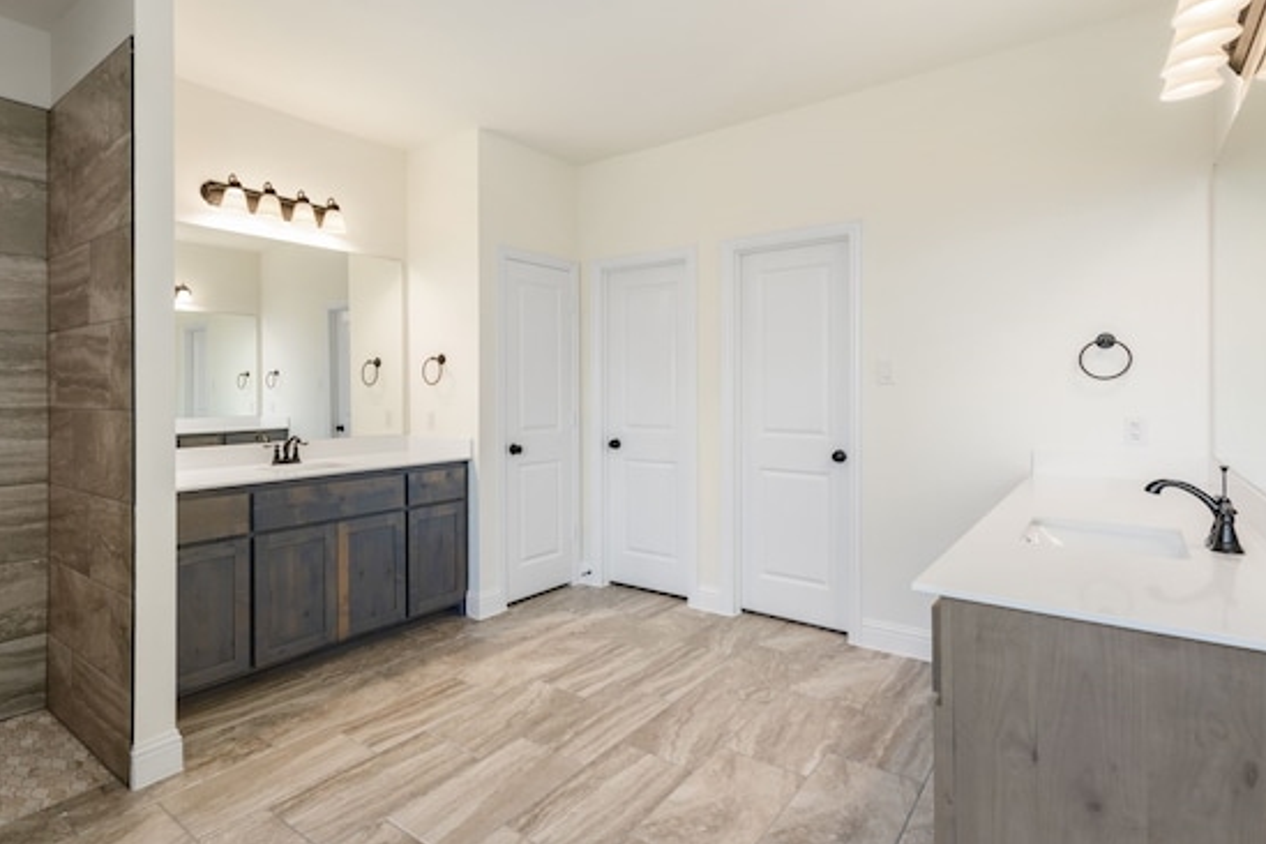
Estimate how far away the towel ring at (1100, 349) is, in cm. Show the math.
Opposite edges: (1076, 356), (1134, 356)
Physical span: about 22.3 cm
Span in the image = 1134 - 1076 = 58 px
Focal length: about 690 px
Depth = focal length * physical span / span in the image = 690 * 22.3 / 58 = 265.3 cm
